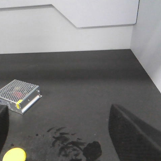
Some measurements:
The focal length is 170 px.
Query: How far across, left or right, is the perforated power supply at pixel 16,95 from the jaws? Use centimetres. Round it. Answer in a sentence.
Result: It comes to 13 cm to the left.
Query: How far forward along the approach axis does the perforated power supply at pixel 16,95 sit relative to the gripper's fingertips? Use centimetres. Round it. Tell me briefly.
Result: 35 cm in the pointing direction.
